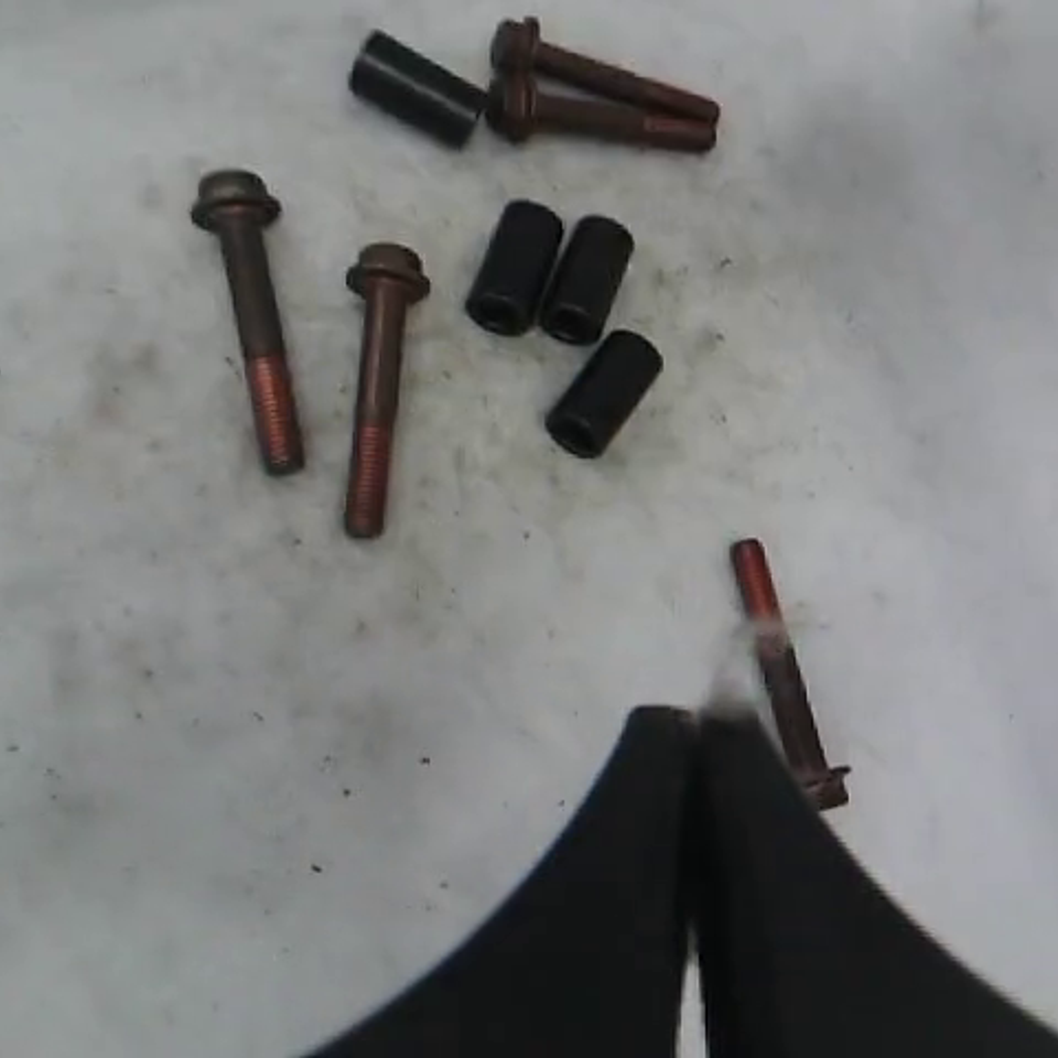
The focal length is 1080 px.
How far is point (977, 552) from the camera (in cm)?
34.3
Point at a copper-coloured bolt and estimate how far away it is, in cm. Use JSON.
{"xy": [825, 783], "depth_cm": 28.9}
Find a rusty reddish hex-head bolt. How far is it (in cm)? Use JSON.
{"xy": [521, 111], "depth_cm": 30.5}
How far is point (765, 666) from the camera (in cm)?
29.5
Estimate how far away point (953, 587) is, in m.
0.334
